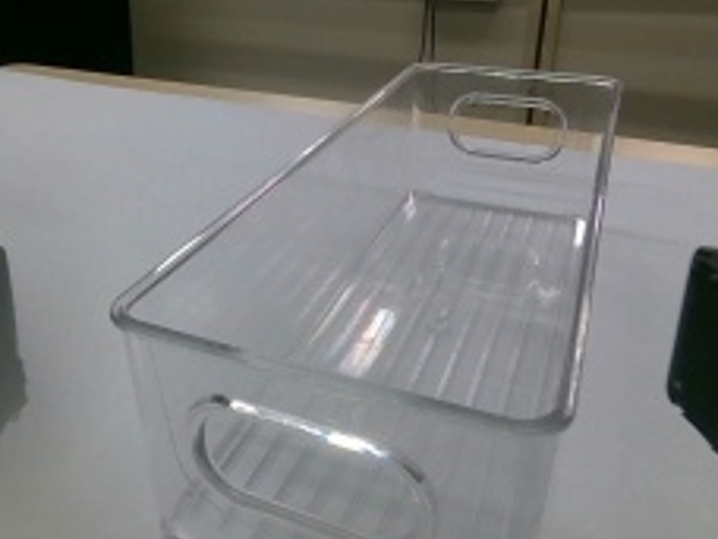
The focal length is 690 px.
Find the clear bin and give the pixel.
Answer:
[322, 480]

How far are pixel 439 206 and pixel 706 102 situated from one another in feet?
4.22

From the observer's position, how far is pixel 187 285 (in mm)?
174

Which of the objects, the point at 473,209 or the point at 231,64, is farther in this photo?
the point at 231,64

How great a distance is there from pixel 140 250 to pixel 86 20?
1175 mm

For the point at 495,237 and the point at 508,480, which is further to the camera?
the point at 495,237

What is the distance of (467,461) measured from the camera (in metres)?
0.13

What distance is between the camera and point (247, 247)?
0.667 feet

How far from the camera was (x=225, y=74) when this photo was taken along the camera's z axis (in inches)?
67.17

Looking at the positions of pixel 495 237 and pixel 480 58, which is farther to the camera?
pixel 480 58

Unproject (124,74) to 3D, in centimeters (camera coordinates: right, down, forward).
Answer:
(-51.3, -42.7, 142.4)

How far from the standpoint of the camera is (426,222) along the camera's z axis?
35.6cm

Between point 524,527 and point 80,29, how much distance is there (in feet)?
4.58

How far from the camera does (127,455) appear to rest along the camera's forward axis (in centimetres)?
21.4

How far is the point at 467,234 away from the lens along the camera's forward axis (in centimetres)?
34.6

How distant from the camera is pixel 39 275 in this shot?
0.995ft

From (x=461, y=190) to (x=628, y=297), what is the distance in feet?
0.35

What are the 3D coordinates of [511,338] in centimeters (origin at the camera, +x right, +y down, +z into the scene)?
(5.8, 2.6, 27.5)
